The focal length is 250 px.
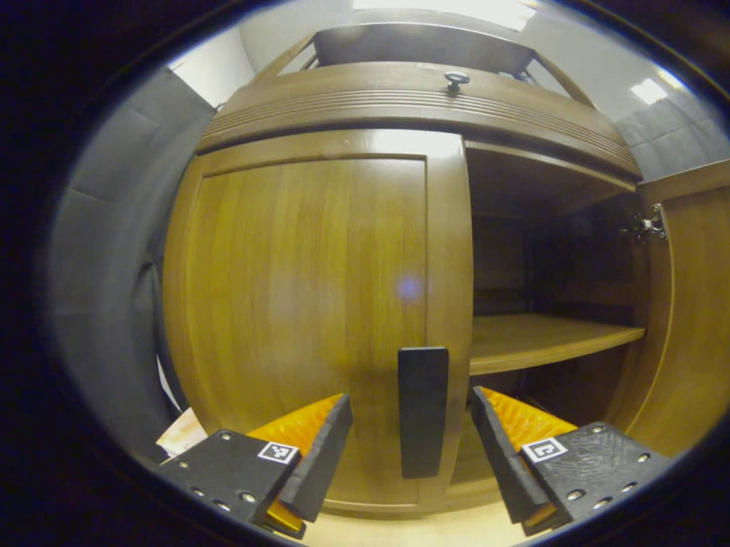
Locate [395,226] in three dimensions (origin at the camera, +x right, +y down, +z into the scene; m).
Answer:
(0.021, -0.039, 0.174)

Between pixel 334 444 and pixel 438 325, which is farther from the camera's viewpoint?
pixel 438 325

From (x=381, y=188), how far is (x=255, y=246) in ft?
0.365

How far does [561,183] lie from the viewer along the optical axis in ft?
0.704

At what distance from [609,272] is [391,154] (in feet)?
1.201

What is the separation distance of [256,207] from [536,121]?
30.1 cm

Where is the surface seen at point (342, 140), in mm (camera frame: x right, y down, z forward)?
(-24, -129, 181)

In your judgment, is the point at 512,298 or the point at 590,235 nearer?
the point at 590,235

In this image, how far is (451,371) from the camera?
0.160m

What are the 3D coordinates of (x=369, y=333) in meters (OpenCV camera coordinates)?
(0.003, 0.048, 0.170)

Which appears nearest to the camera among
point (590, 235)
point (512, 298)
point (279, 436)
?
point (279, 436)

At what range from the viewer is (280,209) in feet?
0.596

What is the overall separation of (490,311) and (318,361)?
466 mm

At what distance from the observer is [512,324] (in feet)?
1.129

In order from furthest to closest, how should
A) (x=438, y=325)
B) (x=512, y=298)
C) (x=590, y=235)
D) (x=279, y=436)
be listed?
1. (x=512, y=298)
2. (x=590, y=235)
3. (x=438, y=325)
4. (x=279, y=436)

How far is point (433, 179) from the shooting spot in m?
0.171

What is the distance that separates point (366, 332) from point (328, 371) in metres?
0.048

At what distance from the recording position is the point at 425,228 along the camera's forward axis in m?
0.172

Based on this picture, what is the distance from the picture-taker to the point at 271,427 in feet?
0.334

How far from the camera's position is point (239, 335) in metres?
0.178

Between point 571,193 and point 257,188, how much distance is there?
0.389m

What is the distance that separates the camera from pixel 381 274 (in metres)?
0.172
